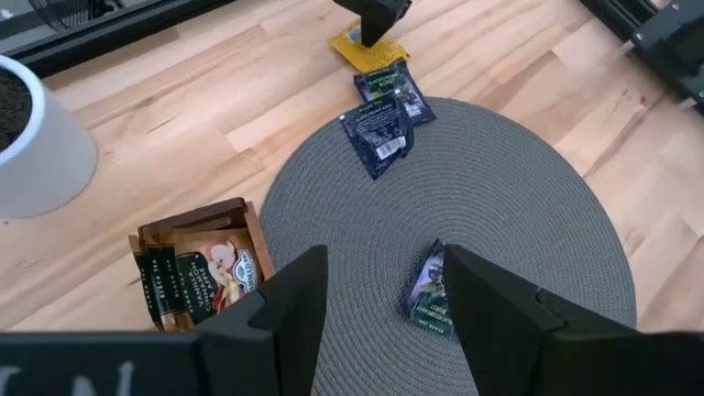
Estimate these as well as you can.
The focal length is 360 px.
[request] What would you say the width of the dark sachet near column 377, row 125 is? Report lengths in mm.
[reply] 61 millimeters
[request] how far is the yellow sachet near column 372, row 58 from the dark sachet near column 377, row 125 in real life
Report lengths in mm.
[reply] 93 millimeters
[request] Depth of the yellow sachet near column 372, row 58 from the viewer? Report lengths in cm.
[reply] 39 centimeters
